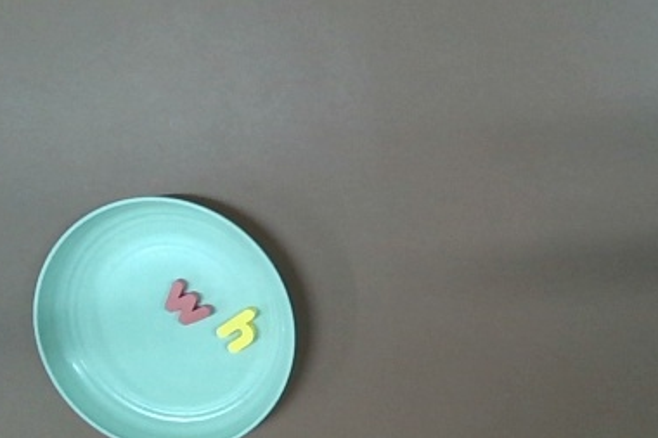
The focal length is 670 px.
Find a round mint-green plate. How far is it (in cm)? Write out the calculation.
Location: (149, 360)
Endpoints: (35, 325), (293, 325)
Size in the image = 293 − 35 = 258 px
Real size ≈ 19.8 cm
Depth = focal length × real size ÷ size in the image = 670 × 19.8 ÷ 258 = 51.4 cm
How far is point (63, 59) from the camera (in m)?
0.485
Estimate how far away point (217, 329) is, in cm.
51.0
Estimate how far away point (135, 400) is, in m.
0.530
